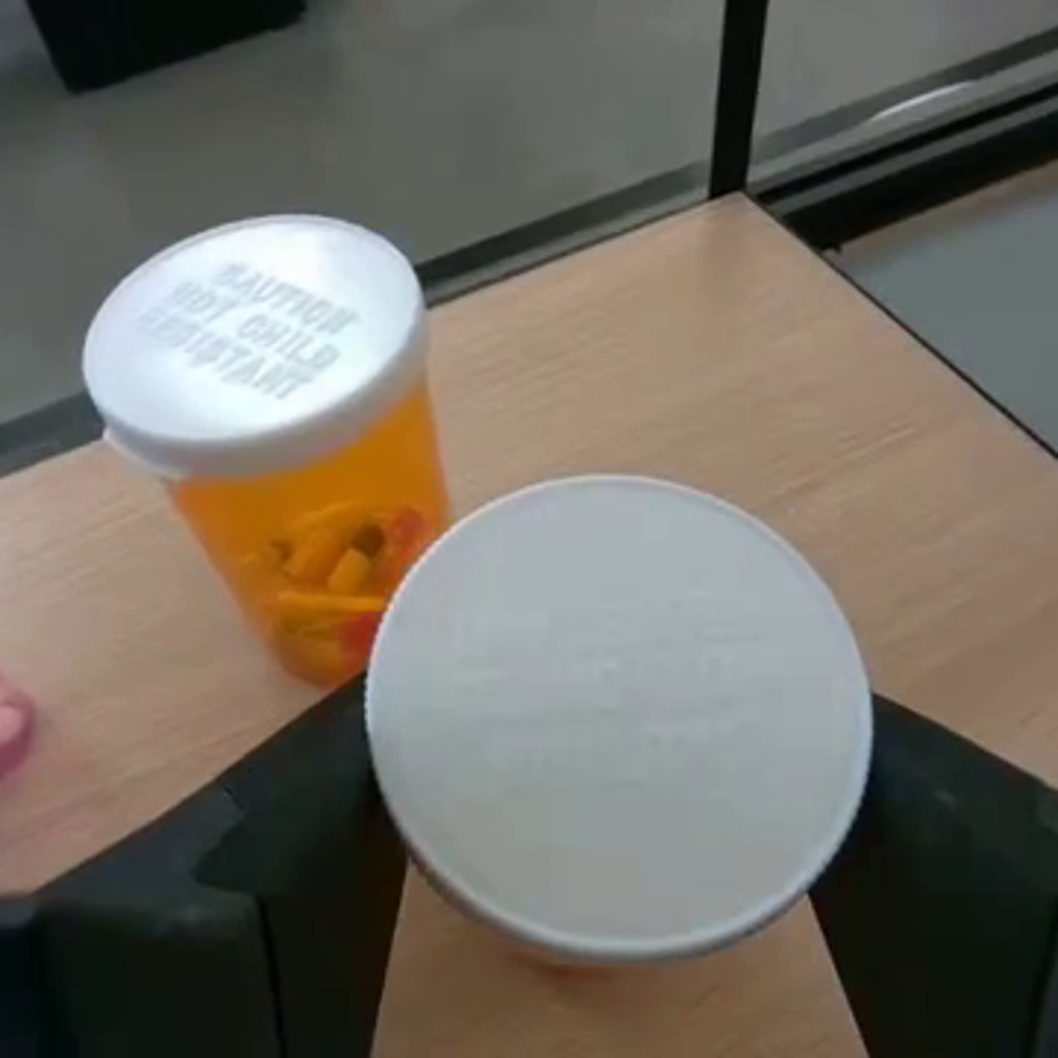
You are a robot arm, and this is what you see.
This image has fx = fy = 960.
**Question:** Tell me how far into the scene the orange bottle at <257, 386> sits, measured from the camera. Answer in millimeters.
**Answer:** Estimated at 116 millimeters.

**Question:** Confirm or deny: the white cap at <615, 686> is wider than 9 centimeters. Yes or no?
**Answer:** no

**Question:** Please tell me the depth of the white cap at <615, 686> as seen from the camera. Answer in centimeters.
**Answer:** 7.8 centimeters from the camera.

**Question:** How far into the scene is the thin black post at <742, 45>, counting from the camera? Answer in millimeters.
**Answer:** It's roughly 211 millimeters from the lens.

